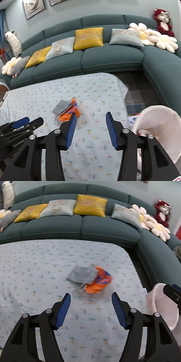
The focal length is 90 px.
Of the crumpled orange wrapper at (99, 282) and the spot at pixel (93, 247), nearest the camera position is the crumpled orange wrapper at (99, 282).
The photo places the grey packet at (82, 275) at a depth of 29.2 cm.
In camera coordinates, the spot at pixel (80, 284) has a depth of 29.3 cm.
